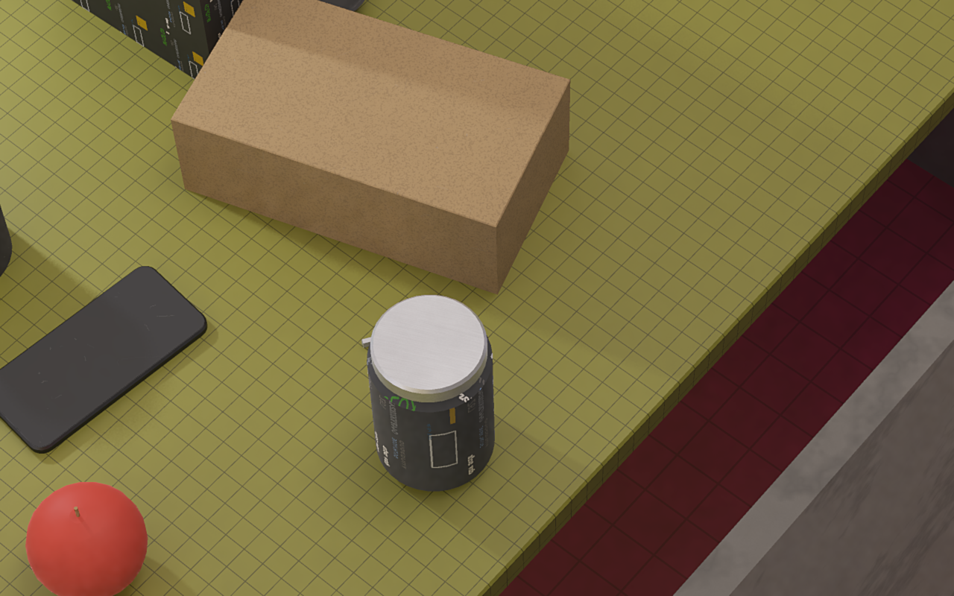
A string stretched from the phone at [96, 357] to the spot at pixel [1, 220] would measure 0.13 m.
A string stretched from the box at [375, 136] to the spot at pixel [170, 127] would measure 0.20 m.
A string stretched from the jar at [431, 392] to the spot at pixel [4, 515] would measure 0.33 m.
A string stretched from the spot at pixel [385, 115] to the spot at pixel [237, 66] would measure 0.12 m.
